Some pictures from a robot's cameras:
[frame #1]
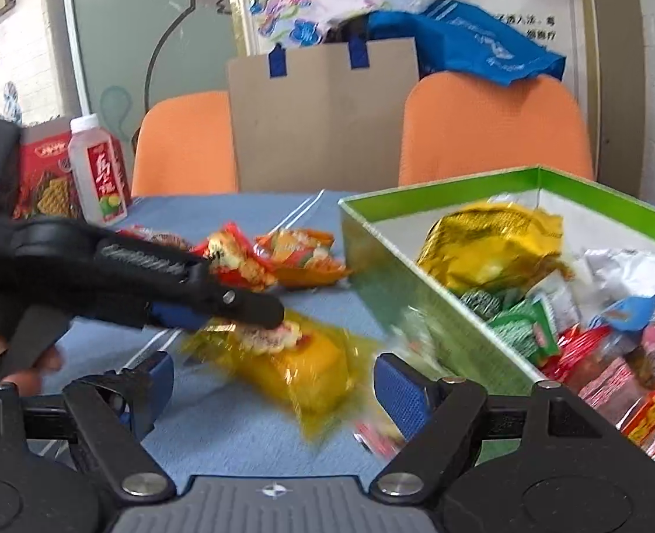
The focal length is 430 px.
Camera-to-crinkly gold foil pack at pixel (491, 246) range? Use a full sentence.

The camera is separated from the crinkly gold foil pack at pixel (491, 246) by 9.2 inches.

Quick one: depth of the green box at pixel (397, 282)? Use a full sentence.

The depth of the green box at pixel (397, 282) is 9.4 inches.

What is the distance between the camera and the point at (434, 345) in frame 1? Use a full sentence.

From where the picture was taken, the point at (434, 345) in frame 1 is about 8.1 inches away.

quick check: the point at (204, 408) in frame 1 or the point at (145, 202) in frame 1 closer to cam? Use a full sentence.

Looking at the point at (204, 408) in frame 1 and the point at (145, 202) in frame 1, the camera sits closer to the point at (204, 408) in frame 1.

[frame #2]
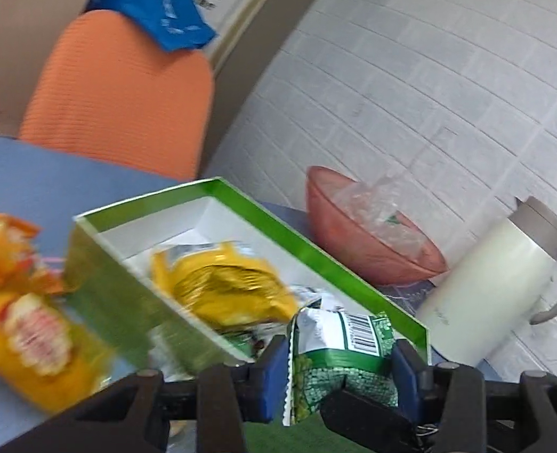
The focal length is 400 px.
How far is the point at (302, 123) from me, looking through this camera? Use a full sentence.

The range from the camera to the point at (302, 123) is 37.5 inches.

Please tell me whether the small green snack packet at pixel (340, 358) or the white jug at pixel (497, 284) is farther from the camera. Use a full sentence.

When the small green snack packet at pixel (340, 358) and the white jug at pixel (497, 284) are compared by camera distance, the farther is the white jug.

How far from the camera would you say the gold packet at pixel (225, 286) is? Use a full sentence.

Measured from the camera, the gold packet at pixel (225, 286) is 10.1 inches away.

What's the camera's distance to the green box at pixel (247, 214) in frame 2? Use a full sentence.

From where the picture was taken, the green box at pixel (247, 214) in frame 2 is about 16.2 inches away.

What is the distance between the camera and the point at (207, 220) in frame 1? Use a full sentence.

The depth of the point at (207, 220) in frame 1 is 20.3 inches.

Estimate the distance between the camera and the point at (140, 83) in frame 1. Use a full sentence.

The point at (140, 83) in frame 1 sits 49.4 inches from the camera.

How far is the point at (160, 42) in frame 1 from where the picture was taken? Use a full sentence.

Relative to the camera, the point at (160, 42) in frame 1 sits at a depth of 45.9 inches.

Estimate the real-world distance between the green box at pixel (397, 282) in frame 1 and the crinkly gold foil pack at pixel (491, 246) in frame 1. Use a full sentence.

The green box at pixel (397, 282) in frame 1 and the crinkly gold foil pack at pixel (491, 246) in frame 1 are 2.2 inches apart.

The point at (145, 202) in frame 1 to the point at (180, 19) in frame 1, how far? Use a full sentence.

From the point at (145, 202) in frame 1 to the point at (180, 19) in frame 1 it is 32.5 inches.

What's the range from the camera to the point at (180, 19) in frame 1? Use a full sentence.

The camera is separated from the point at (180, 19) in frame 1 by 43.8 inches.

